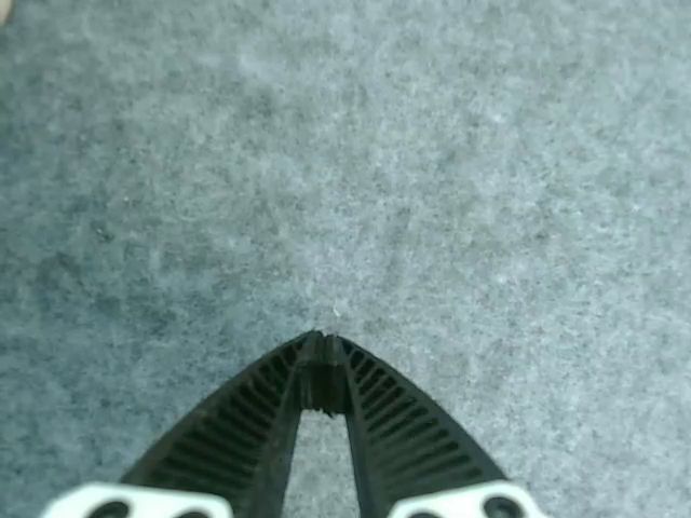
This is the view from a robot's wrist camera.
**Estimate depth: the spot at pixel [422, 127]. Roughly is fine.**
14 cm

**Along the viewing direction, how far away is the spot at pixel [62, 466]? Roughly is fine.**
13 cm

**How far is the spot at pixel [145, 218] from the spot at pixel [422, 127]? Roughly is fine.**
8 cm

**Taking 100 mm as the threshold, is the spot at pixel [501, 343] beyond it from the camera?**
yes

